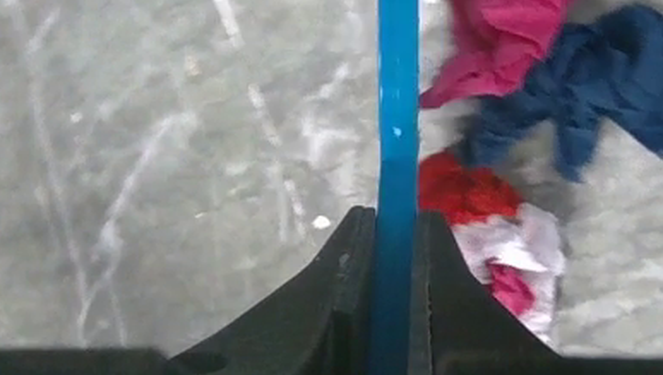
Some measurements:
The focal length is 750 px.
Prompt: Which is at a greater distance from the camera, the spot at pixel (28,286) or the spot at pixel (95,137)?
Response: the spot at pixel (28,286)

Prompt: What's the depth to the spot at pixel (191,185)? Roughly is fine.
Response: 33 cm

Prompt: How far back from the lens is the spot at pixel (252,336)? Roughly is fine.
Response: 9 cm

